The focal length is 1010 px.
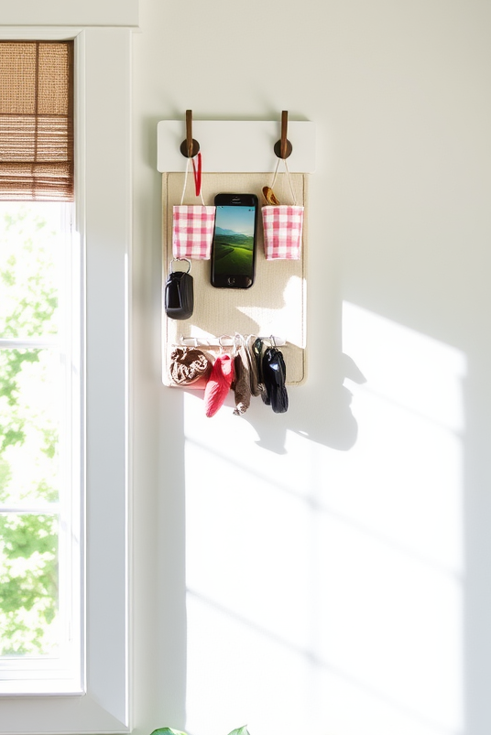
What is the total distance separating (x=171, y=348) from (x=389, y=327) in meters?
0.47

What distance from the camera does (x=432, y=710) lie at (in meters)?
2.14

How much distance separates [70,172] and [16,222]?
19 cm

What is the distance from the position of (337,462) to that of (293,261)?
1.45 ft

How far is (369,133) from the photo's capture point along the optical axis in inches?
85.4

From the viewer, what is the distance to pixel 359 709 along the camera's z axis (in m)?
2.16

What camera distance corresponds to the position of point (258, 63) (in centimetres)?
218

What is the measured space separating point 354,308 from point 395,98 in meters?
0.46

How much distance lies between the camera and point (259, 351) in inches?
84.0

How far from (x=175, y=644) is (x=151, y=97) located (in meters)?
1.18

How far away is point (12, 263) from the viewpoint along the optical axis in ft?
7.55

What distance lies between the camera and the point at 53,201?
2.24m

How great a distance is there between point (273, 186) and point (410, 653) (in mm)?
1054

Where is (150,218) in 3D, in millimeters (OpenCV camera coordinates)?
(-202, -319, 2201)

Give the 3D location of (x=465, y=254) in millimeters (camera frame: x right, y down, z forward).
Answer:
(475, -243, 2156)

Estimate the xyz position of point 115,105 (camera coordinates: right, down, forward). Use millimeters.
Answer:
(-270, -549, 2175)

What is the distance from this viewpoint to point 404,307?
2163mm

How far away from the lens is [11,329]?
2299 millimetres
